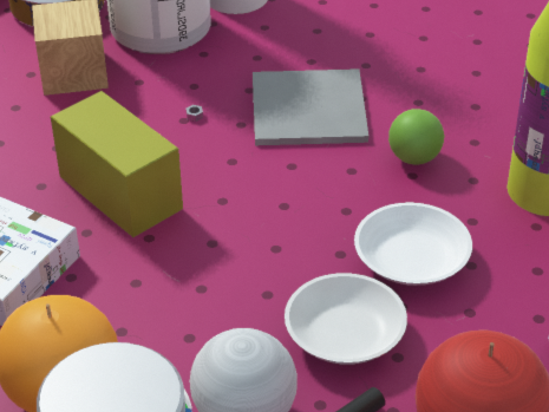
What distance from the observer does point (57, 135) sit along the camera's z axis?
0.96 metres

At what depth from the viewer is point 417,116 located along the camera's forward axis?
981 millimetres

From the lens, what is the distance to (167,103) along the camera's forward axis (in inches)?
42.00

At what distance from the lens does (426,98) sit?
3.507ft

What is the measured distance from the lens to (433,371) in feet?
2.51

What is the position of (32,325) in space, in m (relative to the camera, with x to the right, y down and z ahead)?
(-0.148, 0.073, 0.784)

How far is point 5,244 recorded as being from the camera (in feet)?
2.95

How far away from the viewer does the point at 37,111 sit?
1060 mm

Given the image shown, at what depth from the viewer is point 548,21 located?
87.1cm

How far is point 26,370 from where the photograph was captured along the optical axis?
0.78 m

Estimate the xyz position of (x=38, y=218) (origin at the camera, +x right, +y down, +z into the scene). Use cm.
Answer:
(-16.8, 0.9, 91.9)
